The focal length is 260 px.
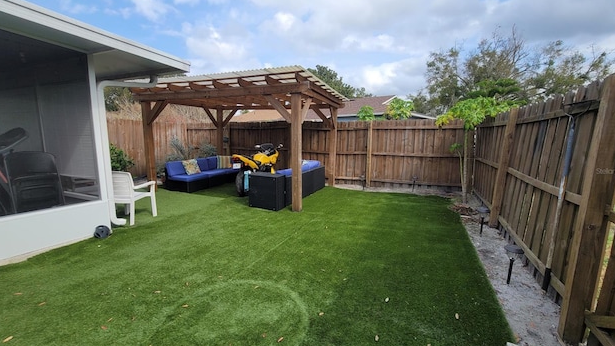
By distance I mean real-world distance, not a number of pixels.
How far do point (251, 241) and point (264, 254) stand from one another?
0.44 metres

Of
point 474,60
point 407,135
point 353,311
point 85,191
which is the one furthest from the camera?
point 474,60

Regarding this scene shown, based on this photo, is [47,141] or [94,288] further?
[47,141]

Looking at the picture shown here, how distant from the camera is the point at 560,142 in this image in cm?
235

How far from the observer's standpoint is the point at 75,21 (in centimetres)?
280

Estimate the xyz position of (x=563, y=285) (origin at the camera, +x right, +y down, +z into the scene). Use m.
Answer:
(2.00, 0.88, 2.03)

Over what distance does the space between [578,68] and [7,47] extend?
77.1ft

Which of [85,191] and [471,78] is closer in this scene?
[85,191]

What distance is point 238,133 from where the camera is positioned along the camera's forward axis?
359 inches

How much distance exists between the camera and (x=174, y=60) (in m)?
3.95

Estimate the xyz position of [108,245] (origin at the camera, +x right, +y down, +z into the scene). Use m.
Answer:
(-2.55, 0.93, 3.37)

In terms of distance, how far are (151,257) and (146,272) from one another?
367mm

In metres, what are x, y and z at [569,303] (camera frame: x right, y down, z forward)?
(1.73, 0.86, 1.72)

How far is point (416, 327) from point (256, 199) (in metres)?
3.68

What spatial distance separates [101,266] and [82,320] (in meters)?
0.98

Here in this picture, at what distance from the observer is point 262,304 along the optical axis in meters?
2.22

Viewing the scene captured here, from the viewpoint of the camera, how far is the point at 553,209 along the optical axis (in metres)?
2.30

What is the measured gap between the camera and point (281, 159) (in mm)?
8377

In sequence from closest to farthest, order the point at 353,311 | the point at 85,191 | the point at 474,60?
the point at 353,311 < the point at 85,191 < the point at 474,60

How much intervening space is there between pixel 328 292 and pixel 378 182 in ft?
16.7

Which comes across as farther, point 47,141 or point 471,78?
point 471,78

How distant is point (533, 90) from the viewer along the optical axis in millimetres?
15866

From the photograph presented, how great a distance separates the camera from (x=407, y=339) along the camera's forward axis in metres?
1.84
